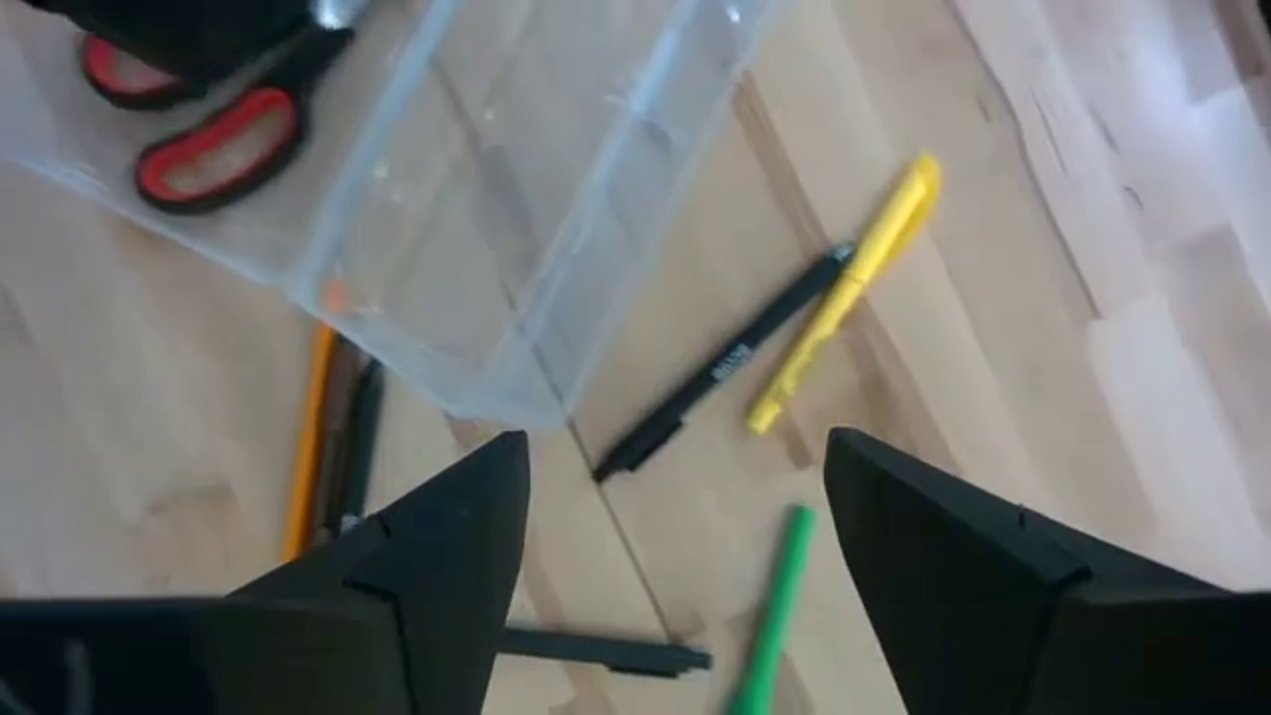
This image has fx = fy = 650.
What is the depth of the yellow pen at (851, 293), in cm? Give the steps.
Real size ≈ 13.8 cm
Edges: (761, 431), (938, 162)
Size in the image = √((938 − 761)² + (431 − 162)²) = 322 px
Depth = focal length × real size / size in the image = 650 × 13.8 / 322 = 27.9 cm
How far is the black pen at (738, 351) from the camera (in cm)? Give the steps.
Real size ≈ 14.5 cm
Edges: (598, 482), (852, 247)
Size in the image = √((852 − 598)² + (482 − 247)²) = 346 px
Depth = focal length × real size / size in the image = 650 × 14.5 / 346 = 27.2 cm
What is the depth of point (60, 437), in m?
0.253
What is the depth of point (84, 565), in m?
0.254
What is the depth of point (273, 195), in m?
0.259
